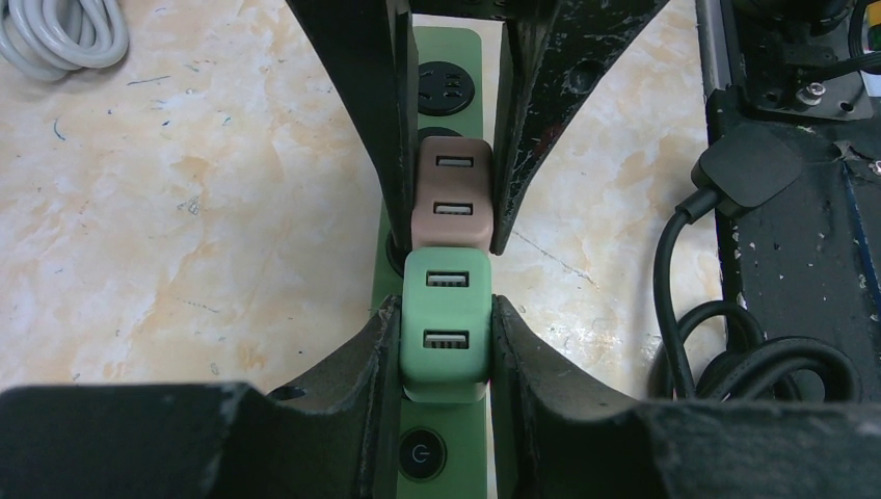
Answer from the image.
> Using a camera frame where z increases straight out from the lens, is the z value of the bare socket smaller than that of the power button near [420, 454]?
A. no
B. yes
A.
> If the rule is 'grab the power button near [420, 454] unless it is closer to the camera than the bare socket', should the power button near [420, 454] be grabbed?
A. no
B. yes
A.
